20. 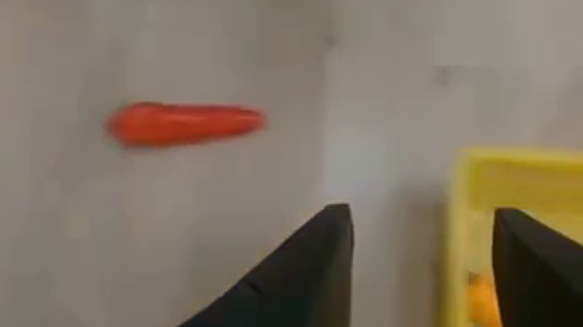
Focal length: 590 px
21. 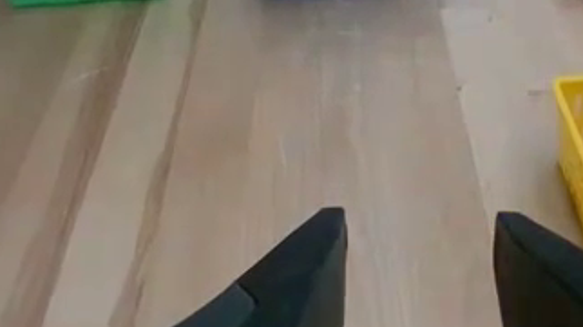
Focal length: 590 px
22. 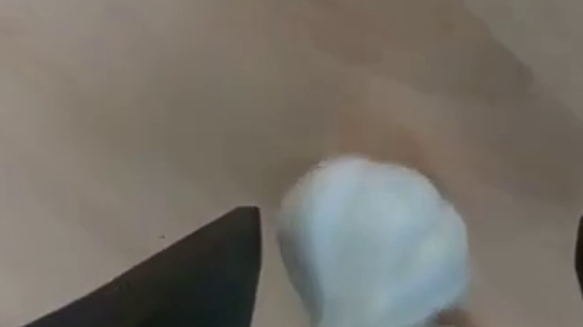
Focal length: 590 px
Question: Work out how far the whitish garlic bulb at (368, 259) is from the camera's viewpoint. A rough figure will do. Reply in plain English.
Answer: The distance from the camera to the whitish garlic bulb at (368, 259) comes out to 0.10 m.

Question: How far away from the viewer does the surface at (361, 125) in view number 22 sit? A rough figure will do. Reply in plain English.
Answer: Seen from the camera, the surface at (361, 125) in view number 22 lies at a depth of 0.11 m.

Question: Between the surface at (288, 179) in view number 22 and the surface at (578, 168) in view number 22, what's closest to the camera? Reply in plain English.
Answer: Between the surface at (288, 179) in view number 22 and the surface at (578, 168) in view number 22, the one closer to the camera is the surface at (578, 168) in view number 22.

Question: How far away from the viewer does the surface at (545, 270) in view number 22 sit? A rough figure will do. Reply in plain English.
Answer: The surface at (545, 270) in view number 22 lies at roughly 0.12 m from the camera.

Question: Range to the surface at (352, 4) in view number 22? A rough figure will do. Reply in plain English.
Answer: The surface at (352, 4) in view number 22 is at a depth of 0.10 m.

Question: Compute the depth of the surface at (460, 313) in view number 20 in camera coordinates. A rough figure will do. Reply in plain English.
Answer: The estimated depth of the surface at (460, 313) in view number 20 from the camera is 0.17 m.

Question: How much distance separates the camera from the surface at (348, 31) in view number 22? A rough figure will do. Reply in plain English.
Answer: The surface at (348, 31) in view number 22 is at a depth of 0.10 m.

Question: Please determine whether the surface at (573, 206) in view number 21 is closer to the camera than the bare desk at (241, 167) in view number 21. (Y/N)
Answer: Y

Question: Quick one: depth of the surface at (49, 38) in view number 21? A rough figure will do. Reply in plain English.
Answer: As far as I can tell, the surface at (49, 38) in view number 21 is 0.47 m from the camera.

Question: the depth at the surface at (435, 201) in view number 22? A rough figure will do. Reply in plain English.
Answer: From where the picture was taken, the surface at (435, 201) in view number 22 is about 0.10 m away.

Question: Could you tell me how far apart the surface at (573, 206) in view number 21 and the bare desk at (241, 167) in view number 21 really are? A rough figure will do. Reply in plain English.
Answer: The distance from the surface at (573, 206) in view number 21 to the bare desk at (241, 167) in view number 21 is 0.20 m.

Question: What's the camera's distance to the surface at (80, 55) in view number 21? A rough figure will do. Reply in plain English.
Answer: Measured from the camera, the surface at (80, 55) in view number 21 is 0.45 m away.

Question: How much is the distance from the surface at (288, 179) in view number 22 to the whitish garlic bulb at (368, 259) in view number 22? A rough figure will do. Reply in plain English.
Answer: The straight-line distance between the surface at (288, 179) in view number 22 and the whitish garlic bulb at (368, 259) in view number 22 is 0.03 m.

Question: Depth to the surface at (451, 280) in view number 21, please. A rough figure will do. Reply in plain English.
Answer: The estimated depth of the surface at (451, 280) in view number 21 from the camera is 0.30 m.

